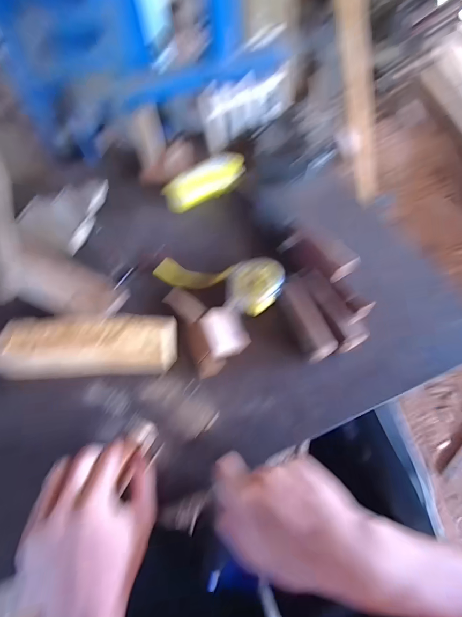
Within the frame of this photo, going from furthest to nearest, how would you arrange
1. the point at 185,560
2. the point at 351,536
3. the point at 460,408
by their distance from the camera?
the point at 460,408, the point at 185,560, the point at 351,536

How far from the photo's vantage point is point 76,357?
0.382 m

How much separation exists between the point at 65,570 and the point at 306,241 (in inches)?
17.51

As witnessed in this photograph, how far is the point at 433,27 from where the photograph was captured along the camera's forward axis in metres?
1.574

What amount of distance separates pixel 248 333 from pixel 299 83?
1180mm

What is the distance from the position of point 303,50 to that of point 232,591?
1466 mm

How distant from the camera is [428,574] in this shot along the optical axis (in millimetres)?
234

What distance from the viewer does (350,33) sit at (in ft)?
3.139

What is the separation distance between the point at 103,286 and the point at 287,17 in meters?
1.084

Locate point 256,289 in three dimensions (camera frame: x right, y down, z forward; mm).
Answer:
(35, -25, 423)

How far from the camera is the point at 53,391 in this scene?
1.260 feet

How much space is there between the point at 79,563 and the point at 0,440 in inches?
7.37

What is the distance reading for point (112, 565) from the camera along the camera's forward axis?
0.255m

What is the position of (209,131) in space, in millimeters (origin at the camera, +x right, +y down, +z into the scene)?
(-41, -341, 611)

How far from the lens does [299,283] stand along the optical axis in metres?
0.427

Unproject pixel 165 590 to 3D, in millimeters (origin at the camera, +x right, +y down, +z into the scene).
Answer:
(-93, 404, 453)

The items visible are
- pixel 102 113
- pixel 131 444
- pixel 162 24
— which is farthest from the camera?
pixel 102 113

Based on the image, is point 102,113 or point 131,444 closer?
point 131,444

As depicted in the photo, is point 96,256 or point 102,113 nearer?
point 96,256

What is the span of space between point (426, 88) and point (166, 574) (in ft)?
7.724

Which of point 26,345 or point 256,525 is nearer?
point 256,525

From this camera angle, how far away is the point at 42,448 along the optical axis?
36.5 centimetres

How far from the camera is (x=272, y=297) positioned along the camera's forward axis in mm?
419
